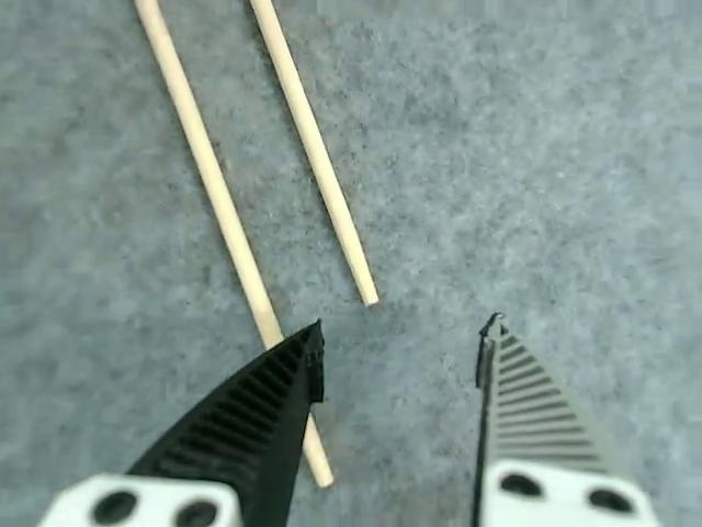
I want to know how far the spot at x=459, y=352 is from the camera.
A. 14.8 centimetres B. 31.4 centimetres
A
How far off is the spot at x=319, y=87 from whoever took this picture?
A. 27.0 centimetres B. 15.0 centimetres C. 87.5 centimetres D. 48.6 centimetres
B
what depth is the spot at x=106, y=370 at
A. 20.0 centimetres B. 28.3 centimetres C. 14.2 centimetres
C
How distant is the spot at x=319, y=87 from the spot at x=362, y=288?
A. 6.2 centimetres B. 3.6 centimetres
A
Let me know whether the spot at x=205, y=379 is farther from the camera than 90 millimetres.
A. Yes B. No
A
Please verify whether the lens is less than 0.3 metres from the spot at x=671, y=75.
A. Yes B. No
A
